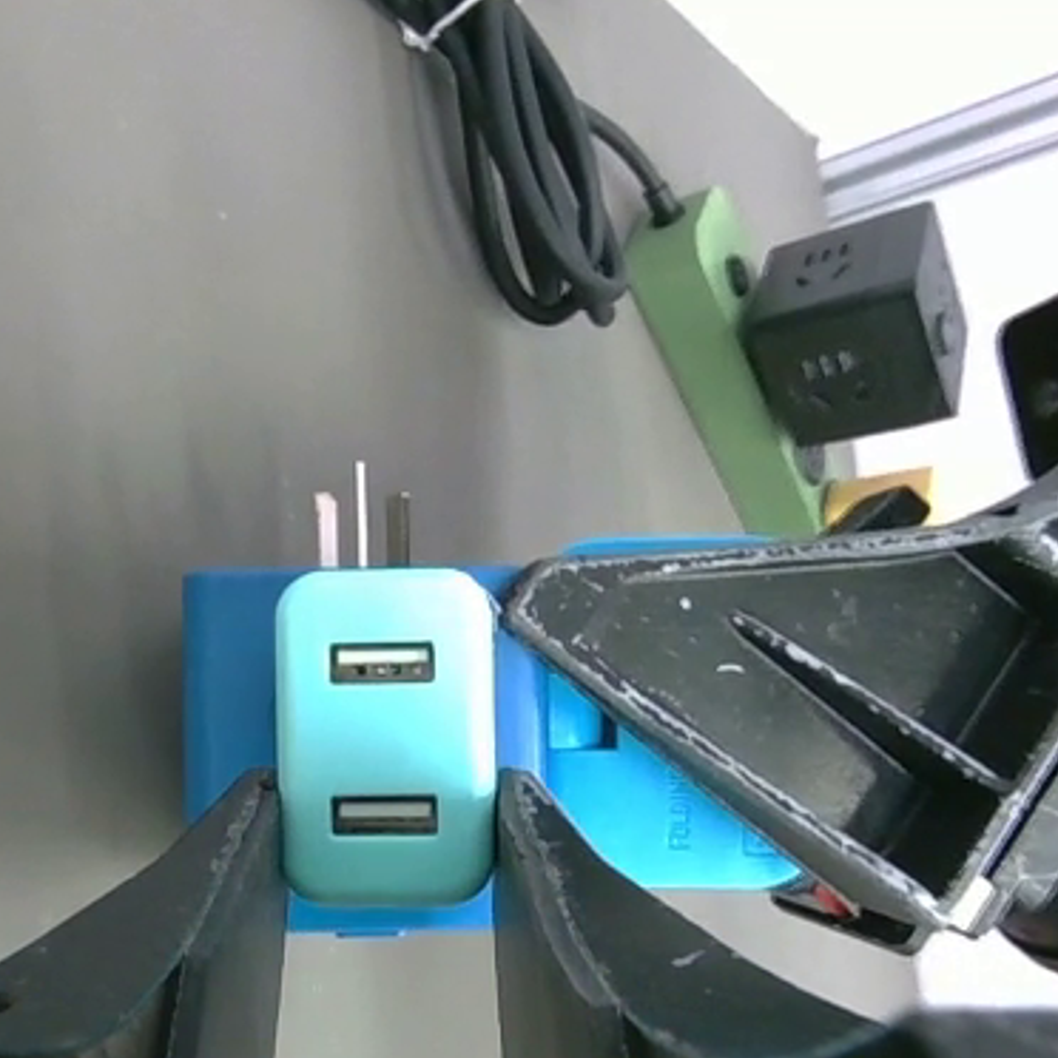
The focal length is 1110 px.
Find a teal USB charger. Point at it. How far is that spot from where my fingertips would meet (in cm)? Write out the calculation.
Where the fingertips would meet: at (385, 796), depth ≈ 14.9 cm
Teal USB charger: at (385, 652), depth ≈ 12.8 cm
Ahead = object depth − fingertip depth = 12.8 − 14.9 = -2.1 cm
Right of the fingertips ≈ 0.0 cm
Down from the fingertips ≈ -1.9 cm
Distance = √(ahead² + right² + down²) = √((-2.1)² + 0.0² + (-1.9)²) = 2.8 cm
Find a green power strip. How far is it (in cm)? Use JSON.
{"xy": [689, 268], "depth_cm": 39.8}
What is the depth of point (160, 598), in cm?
22.5
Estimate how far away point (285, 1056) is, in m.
0.24
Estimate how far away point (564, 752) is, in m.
0.18
